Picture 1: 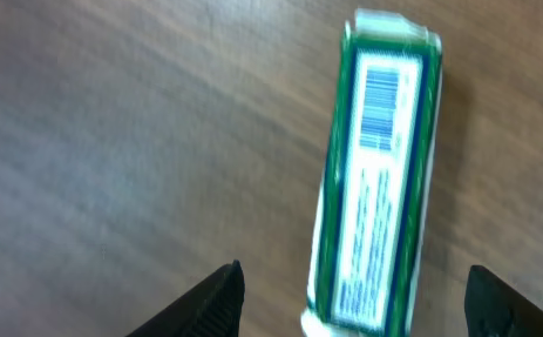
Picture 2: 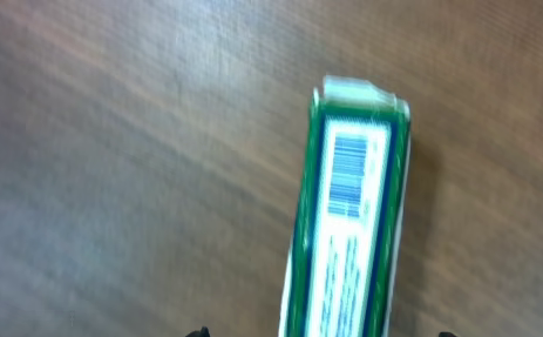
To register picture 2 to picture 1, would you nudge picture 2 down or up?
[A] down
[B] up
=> B
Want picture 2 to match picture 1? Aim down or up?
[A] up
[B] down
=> B
